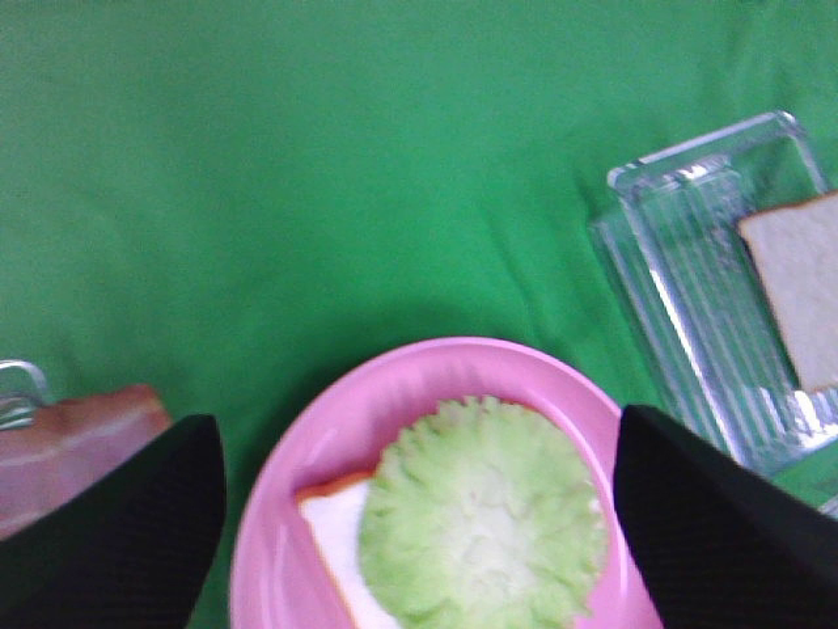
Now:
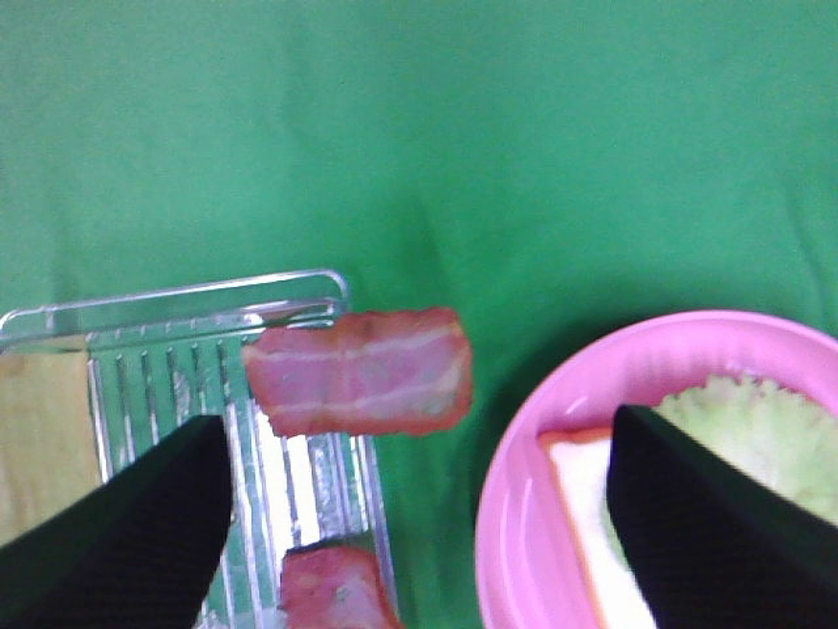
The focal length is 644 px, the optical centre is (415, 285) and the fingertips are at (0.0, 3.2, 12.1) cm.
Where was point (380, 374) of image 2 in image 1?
[84, 468]
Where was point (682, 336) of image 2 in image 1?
[414, 366]
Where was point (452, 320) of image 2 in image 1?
[147, 396]
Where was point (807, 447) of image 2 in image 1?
[532, 453]
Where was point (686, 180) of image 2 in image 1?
[401, 219]
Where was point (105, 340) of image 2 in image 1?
out of view
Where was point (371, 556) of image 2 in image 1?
out of view
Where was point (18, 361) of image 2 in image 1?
out of view
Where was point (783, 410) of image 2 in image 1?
[507, 423]
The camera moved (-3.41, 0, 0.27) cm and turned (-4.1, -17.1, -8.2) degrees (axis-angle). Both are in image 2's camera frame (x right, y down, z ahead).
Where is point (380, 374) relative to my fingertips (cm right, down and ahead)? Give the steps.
Same point in image 1: (84, 468)
Lens distortion: small
Without the rotation = (84, 468) rotated by (4.1, 17.1, 8.2) degrees = (286, 373)
Shift in x = 286 - 380 = -94 px
Pixels from centre = 286 - 415 = -129 px
Depth = (focal length * move right - pixels from centre * move ahead) / shift = (644 * (-3.41) - (-129) * 0.27) / (-94) = (-2196.04 - (-34.83)) / (-94) = -2161.21 / (-94) = 23.0 cm
Right of the camera = (x - centre x) * depth / focal length = (380 - 415) * 23.0 / 644 = -1.2 cm
Down from the camera = (y - centre y) * depth / focal length = (374 - 285) * 23.0 / 644 = 3.2 cm
From the fingertips = (right, down, depth) - fingertips = (-1.2, 3.2, 23.0) - (0.0, 3.2, 12.1) = (-1.2, 0.0, 10.9) cm
Between the fingers? no
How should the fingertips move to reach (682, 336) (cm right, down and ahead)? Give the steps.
Same point in image 1: (414, 366)
Lens distortion: small
Without the rotation = (414, 366) rotated by (4.1, 17.1, 8.2) degrees = (602, 335)
Shift in x = 602 - 682 = -80 px
Pixels from centre = 602 - 415 = 187 px
Depth = (focal length * move right - pixels from centre * move ahead) / shift = (644 * (-3.41) - 187 * 0.27) / (-80) = (-2196.04 - 50.49) / (-80) = -2246.53 / (-80) = 28.1 cm
Right of the camera ≈ 11.5 cm
Down from the camera ≈ 2.2 cm
From the fingertips = (right, down, depth) - fingertips = (11.5, 2.2, 28.1) - (0.0, 3.2, 12.1) = (11.5, -1.0, 16.0) cm
Between the fingers? no
